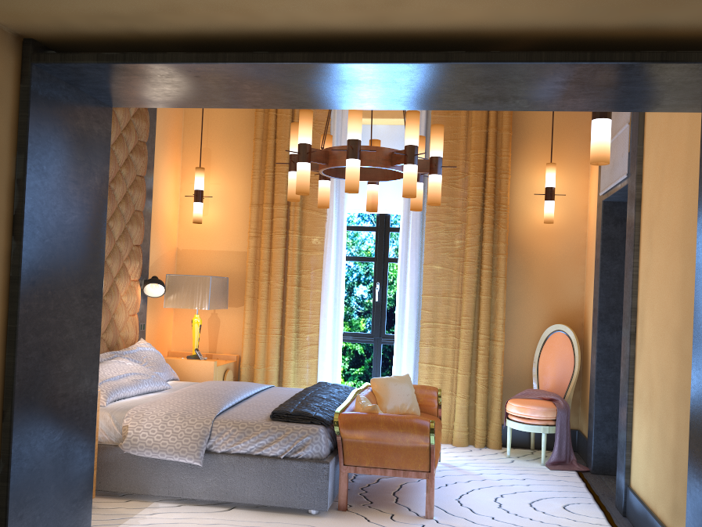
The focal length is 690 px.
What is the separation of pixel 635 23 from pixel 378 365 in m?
5.01

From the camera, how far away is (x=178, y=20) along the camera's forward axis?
227 centimetres

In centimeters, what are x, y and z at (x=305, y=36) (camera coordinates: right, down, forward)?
(-15, -76, 235)

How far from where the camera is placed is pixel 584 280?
20.5 feet

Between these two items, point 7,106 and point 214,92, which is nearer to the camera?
point 7,106

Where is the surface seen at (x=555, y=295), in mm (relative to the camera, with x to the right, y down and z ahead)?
(1864, 293, 6293)

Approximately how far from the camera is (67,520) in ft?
9.26

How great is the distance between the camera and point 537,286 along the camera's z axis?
20.7ft

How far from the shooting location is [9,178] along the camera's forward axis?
97.1 inches

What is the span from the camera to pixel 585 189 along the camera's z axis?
630cm

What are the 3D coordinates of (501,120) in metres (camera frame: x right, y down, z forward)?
(1.36, -1.29, 6.29)

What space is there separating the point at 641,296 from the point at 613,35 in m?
2.51

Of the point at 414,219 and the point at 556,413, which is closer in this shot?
the point at 556,413

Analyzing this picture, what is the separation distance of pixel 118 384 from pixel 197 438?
34.8 inches

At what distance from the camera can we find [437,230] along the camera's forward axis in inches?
249

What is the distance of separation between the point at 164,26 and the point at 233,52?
0.23m

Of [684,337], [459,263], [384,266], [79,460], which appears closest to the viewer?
[79,460]

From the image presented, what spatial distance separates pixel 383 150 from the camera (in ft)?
14.5

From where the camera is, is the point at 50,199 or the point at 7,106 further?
the point at 50,199

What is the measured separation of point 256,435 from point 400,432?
86 centimetres

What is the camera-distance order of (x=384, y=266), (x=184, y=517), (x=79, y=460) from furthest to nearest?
(x=384, y=266) > (x=184, y=517) > (x=79, y=460)

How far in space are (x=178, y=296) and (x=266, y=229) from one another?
3.38ft

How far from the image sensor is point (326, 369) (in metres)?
6.42
